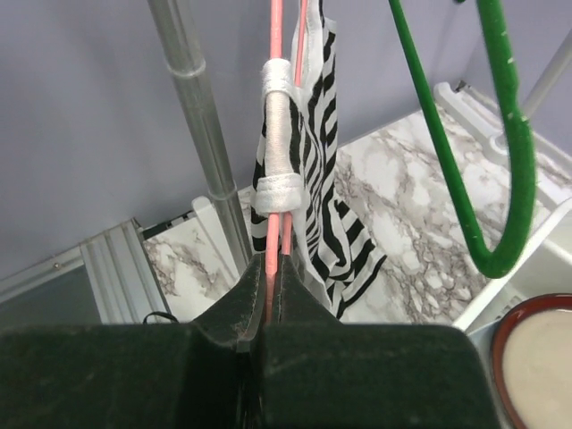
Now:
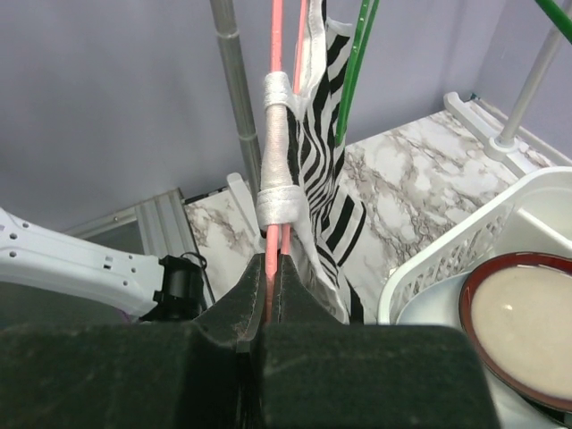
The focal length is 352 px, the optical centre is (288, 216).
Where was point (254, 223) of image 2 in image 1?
[229, 261]
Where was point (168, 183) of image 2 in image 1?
[118, 215]
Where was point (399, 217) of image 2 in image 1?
[399, 241]
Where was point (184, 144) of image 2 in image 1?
[135, 169]
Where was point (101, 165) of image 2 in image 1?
[26, 208]
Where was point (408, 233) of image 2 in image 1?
[412, 261]
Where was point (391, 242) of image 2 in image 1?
[393, 274]
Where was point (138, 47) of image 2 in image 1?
[54, 57]
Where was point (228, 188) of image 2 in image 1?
[195, 215]
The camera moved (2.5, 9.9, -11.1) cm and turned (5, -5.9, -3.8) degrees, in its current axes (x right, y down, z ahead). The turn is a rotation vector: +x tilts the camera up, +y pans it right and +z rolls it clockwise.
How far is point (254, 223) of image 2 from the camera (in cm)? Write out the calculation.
In image 1: (229, 261)
Lens distortion: small
Without the rotation = (229, 261) rotated by (-5, 5.9, 3.8) degrees = (261, 289)
Parallax in y = 289 - 223 = 66 px
Pixels from centre = 289 - 216 = 73 px
Depth = (focal length × move down - pixels from centre × move ahead) / parallax = (352 × 9.9 - 73 × (-11.1)) / 66 = (3484.8 - (-810.3)) / 66 = 4295.1 / 66 = 65.1 cm
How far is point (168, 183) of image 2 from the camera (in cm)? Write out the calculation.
In image 1: (118, 215)
Lens distortion: small
Without the rotation = (118, 215) rotated by (-5, 5.9, 3.8) degrees = (160, 236)
Parallax in y = 236 - 183 = 53 px
Pixels from centre = 236 - 216 = 20 px
Depth = (focal length × move down - pixels from centre × move ahead) / parallax = (352 × 9.9 - 20 × (-11.1)) / 53 = (3484.8 - (-222)) / 53 = 3706.8 / 53 = 69.9 cm
